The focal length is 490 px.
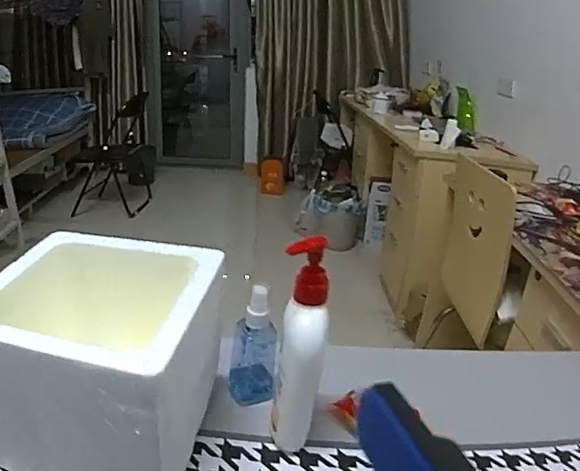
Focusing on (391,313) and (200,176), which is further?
(200,176)

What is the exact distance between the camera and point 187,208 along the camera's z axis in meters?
3.11

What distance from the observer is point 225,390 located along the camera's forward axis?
19.15 inches

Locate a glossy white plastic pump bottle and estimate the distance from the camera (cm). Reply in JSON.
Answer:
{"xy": [301, 352], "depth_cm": 37.4}

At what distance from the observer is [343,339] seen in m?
1.92

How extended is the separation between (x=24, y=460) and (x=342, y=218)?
2.35 metres

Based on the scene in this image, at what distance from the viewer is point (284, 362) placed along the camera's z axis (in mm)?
389

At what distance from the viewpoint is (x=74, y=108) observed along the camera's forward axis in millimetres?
3198

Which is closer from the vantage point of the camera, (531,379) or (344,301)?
(531,379)

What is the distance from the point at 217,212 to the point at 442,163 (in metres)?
1.66

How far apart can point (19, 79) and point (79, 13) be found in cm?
100.2

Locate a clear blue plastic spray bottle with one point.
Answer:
[254, 356]

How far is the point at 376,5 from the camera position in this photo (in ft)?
11.34

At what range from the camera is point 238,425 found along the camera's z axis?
0.44m

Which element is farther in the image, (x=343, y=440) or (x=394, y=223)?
(x=394, y=223)

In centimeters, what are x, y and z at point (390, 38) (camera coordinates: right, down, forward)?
(85.2, -151.5, 353.0)

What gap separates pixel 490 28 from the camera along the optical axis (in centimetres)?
216.7

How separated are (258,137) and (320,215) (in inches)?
58.38

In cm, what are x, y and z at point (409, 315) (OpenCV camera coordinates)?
(52.1, 33.3, 201.4)
